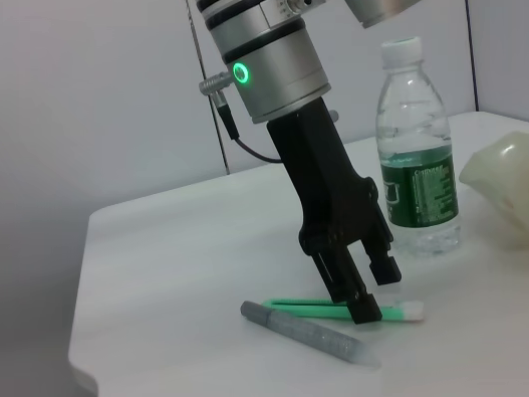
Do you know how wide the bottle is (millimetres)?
around 57 mm
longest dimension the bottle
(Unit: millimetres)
around 177 mm
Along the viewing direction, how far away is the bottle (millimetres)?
around 480 mm
